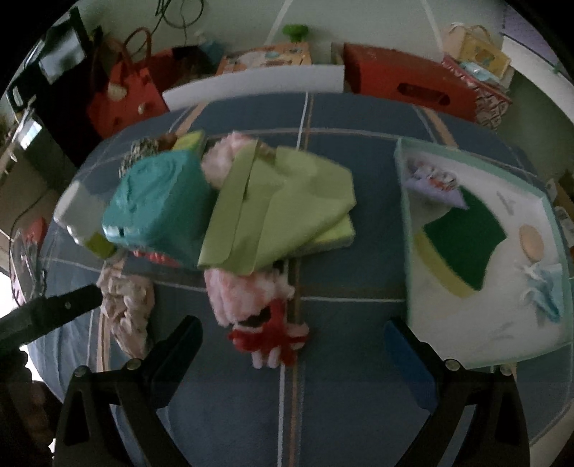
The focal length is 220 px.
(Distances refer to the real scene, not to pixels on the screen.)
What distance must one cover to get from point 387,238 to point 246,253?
12.4cm

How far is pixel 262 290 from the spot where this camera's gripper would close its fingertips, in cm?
3.2

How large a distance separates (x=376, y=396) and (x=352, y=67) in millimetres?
629

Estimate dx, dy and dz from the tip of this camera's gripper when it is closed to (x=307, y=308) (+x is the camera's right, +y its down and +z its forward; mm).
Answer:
(12, 6, 39)

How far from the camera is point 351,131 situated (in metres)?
0.254

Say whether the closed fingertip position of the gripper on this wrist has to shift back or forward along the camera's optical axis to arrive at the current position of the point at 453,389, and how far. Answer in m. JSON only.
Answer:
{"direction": "back", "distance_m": 0.080}

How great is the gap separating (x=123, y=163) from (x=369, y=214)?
0.355 meters

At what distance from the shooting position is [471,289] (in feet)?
0.435

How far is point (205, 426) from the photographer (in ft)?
0.424

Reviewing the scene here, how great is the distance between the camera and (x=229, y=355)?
0.513 feet

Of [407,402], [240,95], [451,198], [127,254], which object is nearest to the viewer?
[407,402]

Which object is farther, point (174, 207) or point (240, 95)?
point (240, 95)

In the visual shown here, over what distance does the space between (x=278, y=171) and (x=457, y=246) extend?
0.539 ft

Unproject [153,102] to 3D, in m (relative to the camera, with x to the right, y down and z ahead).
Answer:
(-0.334, -0.367, 0.366)

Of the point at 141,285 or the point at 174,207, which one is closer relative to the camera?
the point at 174,207

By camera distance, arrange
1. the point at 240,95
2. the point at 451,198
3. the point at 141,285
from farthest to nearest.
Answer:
the point at 240,95 > the point at 141,285 > the point at 451,198

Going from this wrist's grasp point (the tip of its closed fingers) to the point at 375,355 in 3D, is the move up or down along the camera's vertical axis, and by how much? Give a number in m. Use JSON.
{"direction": "down", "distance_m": 0.041}

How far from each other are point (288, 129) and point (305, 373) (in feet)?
0.925

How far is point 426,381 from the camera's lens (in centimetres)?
6.1

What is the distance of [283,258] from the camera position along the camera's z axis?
0.182m

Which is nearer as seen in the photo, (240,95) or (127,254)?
(127,254)

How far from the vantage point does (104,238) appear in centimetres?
17.5

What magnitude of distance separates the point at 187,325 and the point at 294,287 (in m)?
0.099

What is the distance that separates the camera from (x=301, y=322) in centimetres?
16.3

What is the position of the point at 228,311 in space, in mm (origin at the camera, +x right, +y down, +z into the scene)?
(-44, 41, 148)

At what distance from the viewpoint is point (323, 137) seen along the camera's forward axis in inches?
9.86

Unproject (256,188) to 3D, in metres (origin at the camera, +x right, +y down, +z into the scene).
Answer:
(-0.028, -0.052, 0.171)
